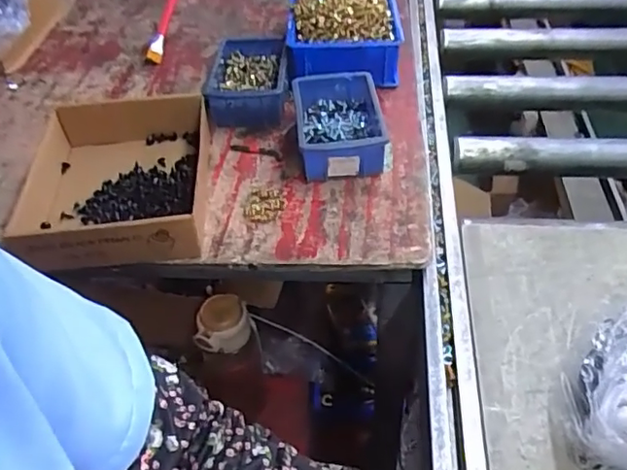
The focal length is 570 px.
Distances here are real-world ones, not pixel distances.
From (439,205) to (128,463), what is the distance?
1.447 ft

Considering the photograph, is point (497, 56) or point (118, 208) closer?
point (118, 208)

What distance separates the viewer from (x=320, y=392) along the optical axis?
3.180ft

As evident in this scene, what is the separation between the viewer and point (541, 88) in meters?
0.823

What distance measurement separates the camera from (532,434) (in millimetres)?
444

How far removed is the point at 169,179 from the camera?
0.633m

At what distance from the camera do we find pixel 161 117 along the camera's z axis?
26.76 inches

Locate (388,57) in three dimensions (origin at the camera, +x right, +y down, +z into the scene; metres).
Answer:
(0.095, -0.226, 0.728)

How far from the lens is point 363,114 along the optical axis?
0.684 metres

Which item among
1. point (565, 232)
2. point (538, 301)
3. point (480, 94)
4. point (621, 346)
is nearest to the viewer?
point (621, 346)

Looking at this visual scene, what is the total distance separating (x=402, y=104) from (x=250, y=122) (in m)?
0.196

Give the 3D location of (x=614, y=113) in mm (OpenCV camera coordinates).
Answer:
(447, -181, 847)

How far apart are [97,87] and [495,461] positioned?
69.7 cm

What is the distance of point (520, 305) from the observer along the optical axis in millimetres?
532

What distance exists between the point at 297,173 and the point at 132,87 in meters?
0.314

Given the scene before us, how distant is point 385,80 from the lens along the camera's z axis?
2.432ft

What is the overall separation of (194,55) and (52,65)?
0.219m

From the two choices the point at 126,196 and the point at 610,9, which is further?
the point at 610,9

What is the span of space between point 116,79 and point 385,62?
386mm

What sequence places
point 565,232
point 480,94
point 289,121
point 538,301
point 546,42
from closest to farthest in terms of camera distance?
point 538,301 < point 565,232 < point 289,121 < point 480,94 < point 546,42

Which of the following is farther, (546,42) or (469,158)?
(546,42)

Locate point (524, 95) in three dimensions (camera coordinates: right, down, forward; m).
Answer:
(0.307, -0.203, 0.831)

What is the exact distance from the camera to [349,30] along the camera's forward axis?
732 mm
